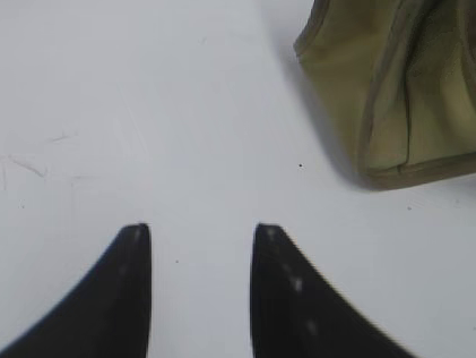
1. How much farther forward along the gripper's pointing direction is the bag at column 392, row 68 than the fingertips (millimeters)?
approximately 241 mm
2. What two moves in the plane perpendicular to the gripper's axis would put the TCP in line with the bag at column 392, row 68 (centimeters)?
right by 12.4 cm; down by 2.2 cm
